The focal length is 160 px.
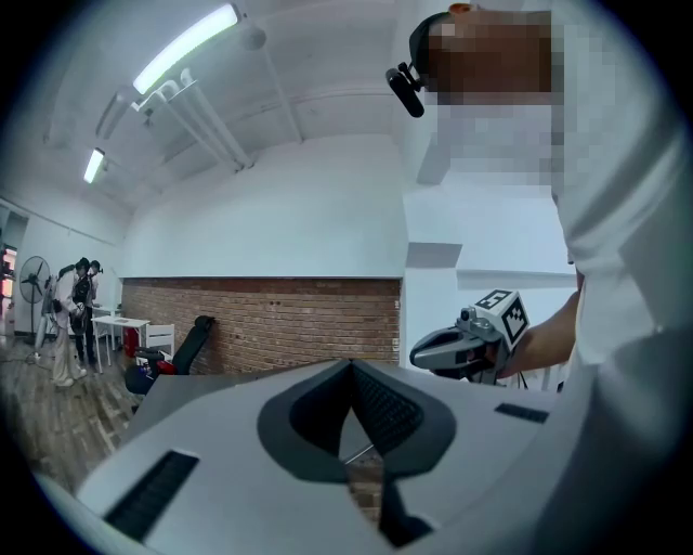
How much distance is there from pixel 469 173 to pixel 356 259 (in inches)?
54.30

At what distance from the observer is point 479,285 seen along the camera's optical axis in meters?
1.132

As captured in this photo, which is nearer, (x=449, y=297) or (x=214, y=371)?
(x=449, y=297)

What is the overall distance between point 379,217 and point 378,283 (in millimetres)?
553

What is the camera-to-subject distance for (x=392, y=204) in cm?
131.6

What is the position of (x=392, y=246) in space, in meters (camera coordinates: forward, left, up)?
(1.253, -0.353, 0.256)

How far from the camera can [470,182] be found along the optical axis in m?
1.173

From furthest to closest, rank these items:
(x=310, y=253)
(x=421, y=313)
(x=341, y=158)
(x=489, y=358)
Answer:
(x=341, y=158) → (x=310, y=253) → (x=421, y=313) → (x=489, y=358)

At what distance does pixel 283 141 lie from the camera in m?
1.571

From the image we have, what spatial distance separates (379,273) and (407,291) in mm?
246

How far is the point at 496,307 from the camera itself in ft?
0.651

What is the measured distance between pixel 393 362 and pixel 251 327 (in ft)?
4.288

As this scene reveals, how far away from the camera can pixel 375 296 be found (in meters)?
1.330

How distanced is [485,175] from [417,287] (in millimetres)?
1401

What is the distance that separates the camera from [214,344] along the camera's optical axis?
4.581 ft

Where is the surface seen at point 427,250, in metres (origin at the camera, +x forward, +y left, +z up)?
(1.061, -0.549, 0.195)

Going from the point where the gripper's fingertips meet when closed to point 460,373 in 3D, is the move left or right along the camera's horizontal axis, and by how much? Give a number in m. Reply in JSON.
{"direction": "right", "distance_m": 0.168}

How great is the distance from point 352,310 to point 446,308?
726 mm

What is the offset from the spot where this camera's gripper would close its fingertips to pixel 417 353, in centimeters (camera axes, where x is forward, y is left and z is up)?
(11.9, -10.0, -6.2)

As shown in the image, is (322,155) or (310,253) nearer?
(310,253)

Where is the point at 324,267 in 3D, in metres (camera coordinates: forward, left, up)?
(1.271, 0.183, 0.093)

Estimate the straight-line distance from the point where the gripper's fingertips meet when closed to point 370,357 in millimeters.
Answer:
1300

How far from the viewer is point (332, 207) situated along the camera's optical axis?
1.356m

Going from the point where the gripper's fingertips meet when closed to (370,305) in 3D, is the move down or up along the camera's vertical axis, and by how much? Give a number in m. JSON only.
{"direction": "down", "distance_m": 0.160}

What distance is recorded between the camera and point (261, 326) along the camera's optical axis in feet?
4.522

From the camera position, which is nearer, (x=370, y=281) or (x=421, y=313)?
(x=421, y=313)

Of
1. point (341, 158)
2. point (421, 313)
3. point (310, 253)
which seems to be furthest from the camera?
point (341, 158)
